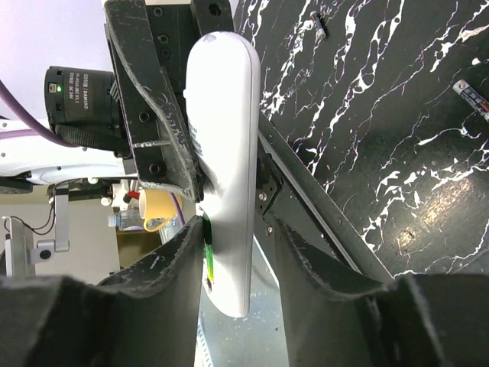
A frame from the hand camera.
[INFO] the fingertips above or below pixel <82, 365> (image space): above
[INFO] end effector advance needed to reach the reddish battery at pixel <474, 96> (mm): 130
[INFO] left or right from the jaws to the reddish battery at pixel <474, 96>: right
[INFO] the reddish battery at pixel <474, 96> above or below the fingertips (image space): above
